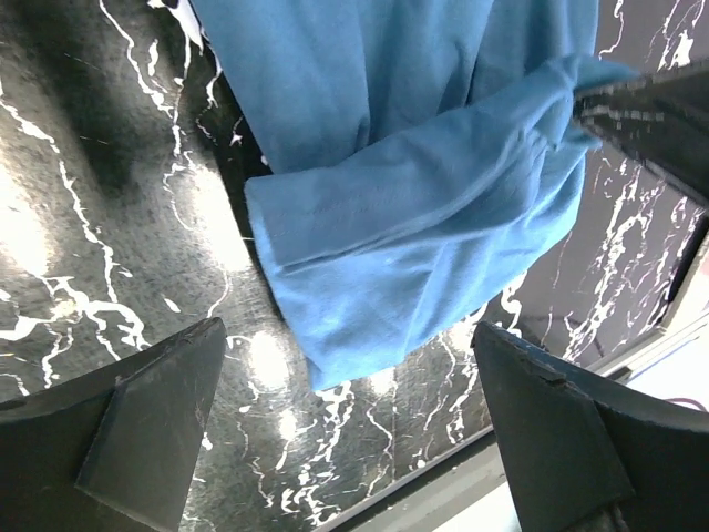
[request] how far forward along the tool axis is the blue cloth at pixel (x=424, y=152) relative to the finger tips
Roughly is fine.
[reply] 6cm
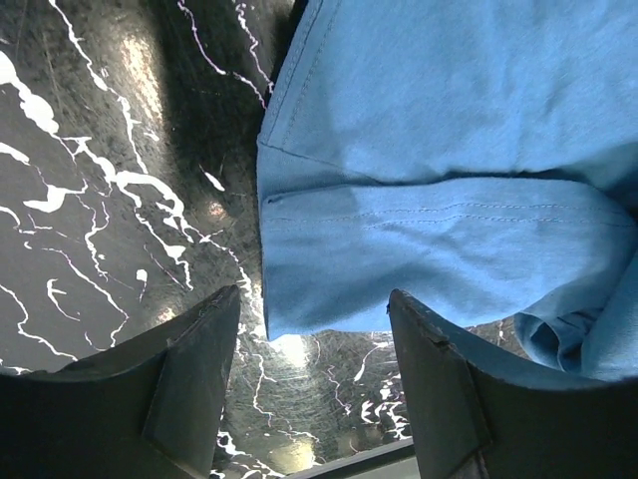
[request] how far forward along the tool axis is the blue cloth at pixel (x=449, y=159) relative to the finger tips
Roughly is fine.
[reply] 5cm
